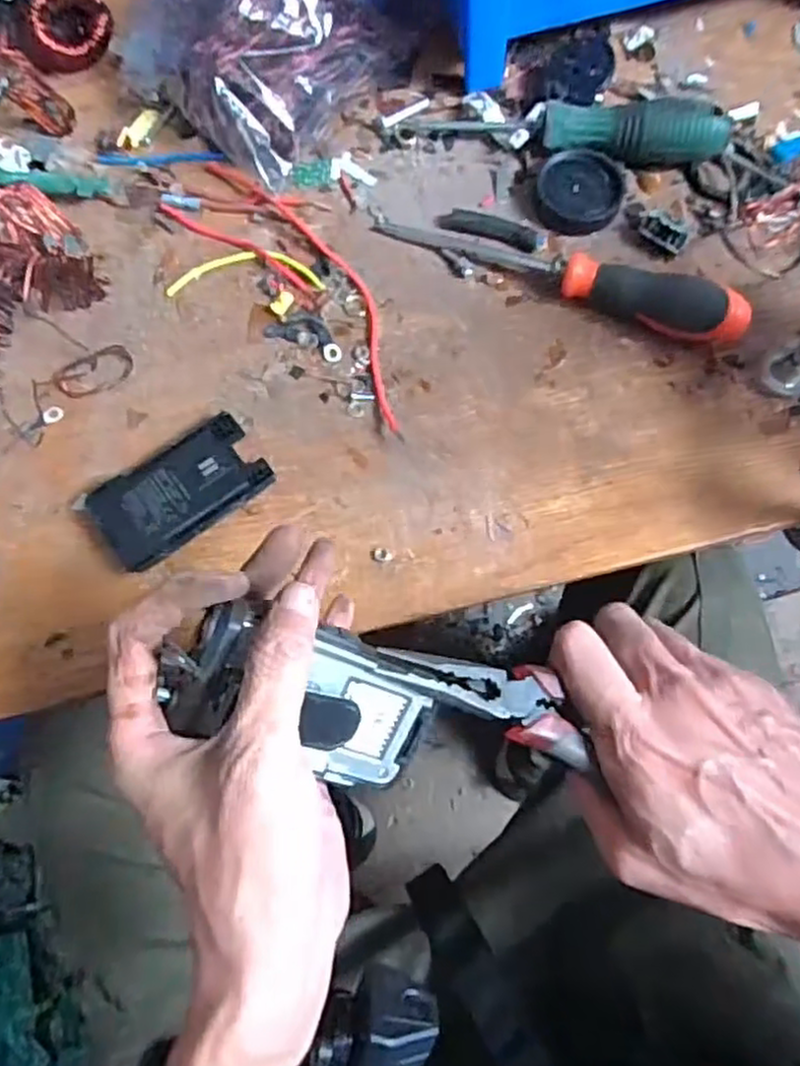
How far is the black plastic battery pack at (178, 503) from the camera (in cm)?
38.2
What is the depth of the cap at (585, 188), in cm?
43.0
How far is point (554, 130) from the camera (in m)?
0.42
